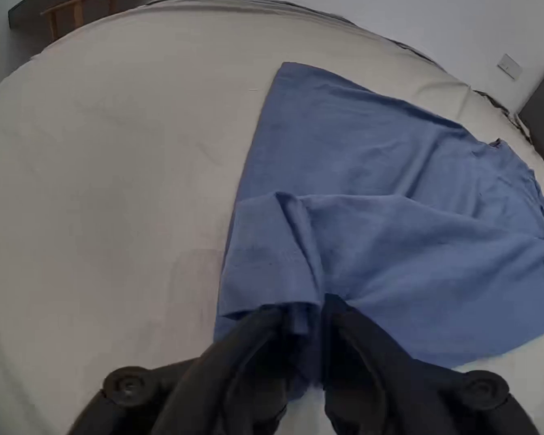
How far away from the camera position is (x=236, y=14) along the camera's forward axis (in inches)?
19.16

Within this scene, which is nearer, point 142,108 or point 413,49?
point 142,108

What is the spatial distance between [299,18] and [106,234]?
2.679 feet

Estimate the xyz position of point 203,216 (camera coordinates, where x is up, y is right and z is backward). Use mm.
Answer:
(0, -47, -155)

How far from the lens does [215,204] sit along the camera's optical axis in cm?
16.1

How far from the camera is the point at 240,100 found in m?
0.234

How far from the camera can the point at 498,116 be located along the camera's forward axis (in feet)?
1.962

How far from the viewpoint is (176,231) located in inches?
5.76

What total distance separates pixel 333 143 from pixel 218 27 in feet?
1.409

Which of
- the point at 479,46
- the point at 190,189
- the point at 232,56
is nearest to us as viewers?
the point at 190,189

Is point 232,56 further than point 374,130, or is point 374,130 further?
point 232,56

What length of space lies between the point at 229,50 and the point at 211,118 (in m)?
0.206

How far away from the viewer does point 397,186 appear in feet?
0.651

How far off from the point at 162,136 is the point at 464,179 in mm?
355

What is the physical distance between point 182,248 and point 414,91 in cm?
51.9

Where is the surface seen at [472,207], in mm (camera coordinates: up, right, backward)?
(7, 239, -205)

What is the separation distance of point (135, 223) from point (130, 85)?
0.206 metres

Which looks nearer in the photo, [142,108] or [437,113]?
[142,108]

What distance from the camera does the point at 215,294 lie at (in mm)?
130

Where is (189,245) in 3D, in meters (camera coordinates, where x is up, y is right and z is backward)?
(-0.018, -0.053, -0.143)

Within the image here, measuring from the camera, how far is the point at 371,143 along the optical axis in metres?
0.226

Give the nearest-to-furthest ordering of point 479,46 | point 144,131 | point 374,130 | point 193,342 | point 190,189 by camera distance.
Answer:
1. point 193,342
2. point 190,189
3. point 144,131
4. point 374,130
5. point 479,46

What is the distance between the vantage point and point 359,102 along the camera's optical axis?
0.271m
